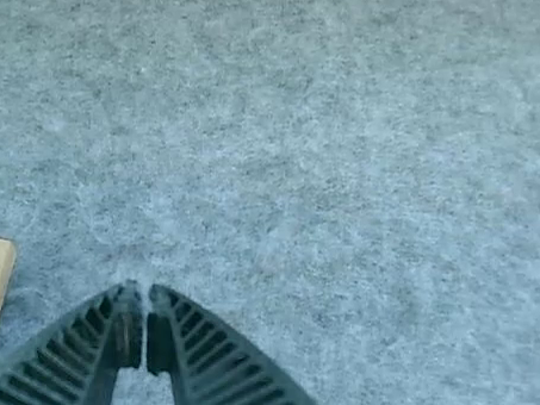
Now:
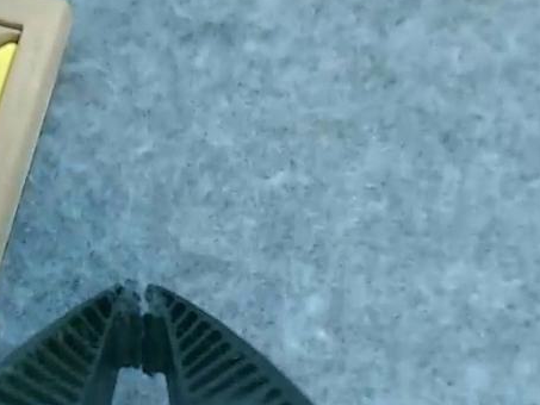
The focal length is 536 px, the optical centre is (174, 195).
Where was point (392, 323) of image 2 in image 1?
out of view
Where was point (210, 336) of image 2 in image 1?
on the gripper
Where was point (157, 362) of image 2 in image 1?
on the gripper
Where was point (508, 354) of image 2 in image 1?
out of view
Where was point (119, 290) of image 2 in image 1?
on the gripper
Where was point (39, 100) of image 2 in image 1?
out of view
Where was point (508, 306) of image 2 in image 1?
out of view
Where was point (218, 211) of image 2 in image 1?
[141, 400]
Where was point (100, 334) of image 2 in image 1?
on the gripper
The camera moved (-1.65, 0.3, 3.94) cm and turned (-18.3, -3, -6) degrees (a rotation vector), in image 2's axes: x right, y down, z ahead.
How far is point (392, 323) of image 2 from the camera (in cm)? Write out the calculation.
Match in image 1: out of view, so can't triangulate
Depth ≈ 13.5 cm
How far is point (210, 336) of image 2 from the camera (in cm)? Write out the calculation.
Match in image 1: it moves with the camera, so can't triangulate
Depth ≈ 10.5 cm
